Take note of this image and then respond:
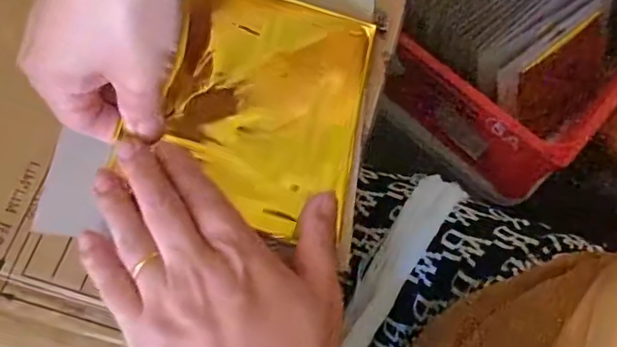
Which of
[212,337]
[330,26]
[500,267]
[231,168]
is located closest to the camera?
[212,337]

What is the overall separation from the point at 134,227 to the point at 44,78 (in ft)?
0.25

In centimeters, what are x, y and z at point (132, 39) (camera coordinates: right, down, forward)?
(-7.3, -5.6, 23.1)

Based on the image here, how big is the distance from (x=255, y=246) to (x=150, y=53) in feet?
0.32

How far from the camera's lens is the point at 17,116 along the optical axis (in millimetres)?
308

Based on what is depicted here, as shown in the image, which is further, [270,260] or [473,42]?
[473,42]

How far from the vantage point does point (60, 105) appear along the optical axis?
259 mm

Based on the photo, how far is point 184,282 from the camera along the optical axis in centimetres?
24.5

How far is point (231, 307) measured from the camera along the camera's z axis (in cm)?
23.6

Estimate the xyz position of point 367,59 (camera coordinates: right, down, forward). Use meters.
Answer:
(0.036, -0.069, 0.330)

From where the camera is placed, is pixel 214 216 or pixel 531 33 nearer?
pixel 214 216

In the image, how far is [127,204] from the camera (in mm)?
268

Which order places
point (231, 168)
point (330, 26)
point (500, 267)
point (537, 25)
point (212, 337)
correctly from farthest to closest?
point (537, 25)
point (500, 267)
point (330, 26)
point (231, 168)
point (212, 337)

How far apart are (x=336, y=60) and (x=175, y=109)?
0.10 meters

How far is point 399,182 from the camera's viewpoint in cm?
56.8

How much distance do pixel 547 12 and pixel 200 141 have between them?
1.656 ft

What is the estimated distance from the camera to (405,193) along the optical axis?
0.55 metres

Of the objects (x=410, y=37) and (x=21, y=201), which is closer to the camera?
(x=21, y=201)

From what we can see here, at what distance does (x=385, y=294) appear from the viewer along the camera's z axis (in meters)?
0.49

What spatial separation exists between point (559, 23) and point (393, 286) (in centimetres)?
38.7

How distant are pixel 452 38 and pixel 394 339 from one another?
373 millimetres

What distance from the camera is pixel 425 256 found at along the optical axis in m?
0.50

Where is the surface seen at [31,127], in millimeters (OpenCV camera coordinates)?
(-153, -25, 307)
